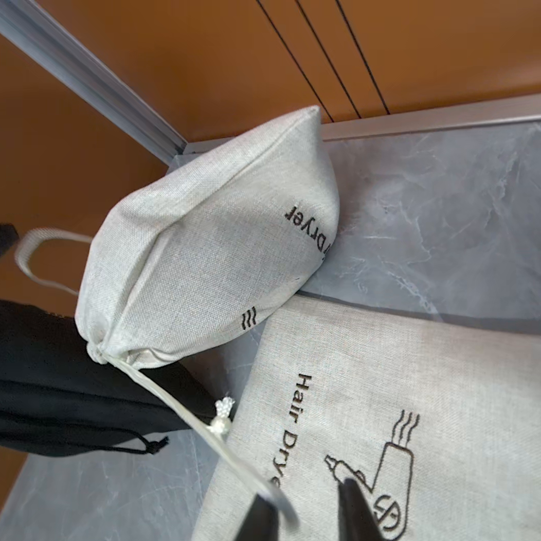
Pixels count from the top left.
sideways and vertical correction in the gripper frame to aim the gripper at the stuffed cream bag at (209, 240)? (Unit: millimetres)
Left 63 millimetres, up 23 millimetres.

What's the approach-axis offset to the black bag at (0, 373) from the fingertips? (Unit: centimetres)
11.5 centimetres.

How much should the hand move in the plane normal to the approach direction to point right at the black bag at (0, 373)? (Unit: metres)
Left 0.199 metres, down 0.050 metres.

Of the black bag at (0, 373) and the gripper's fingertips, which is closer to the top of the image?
The black bag at (0, 373).

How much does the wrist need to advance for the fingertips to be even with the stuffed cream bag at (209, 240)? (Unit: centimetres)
14.4 centimetres.

